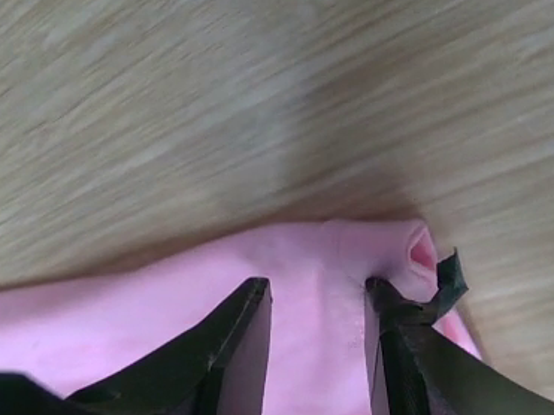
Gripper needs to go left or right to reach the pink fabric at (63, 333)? Left
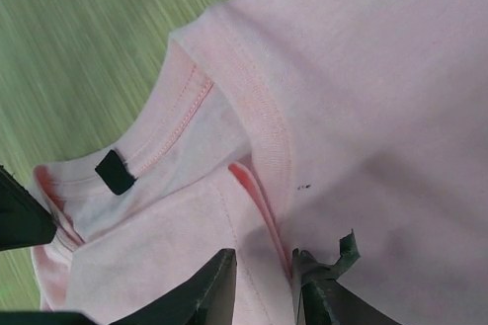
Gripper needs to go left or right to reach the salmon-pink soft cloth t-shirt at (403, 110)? Right
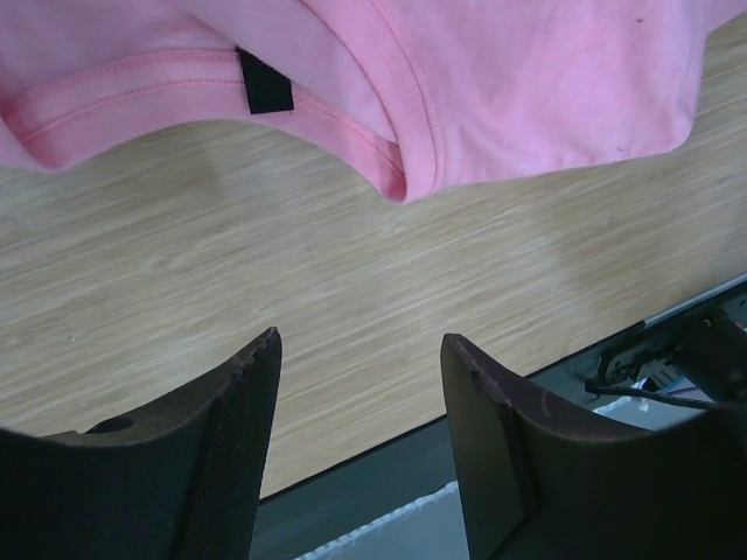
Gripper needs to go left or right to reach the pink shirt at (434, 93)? Right
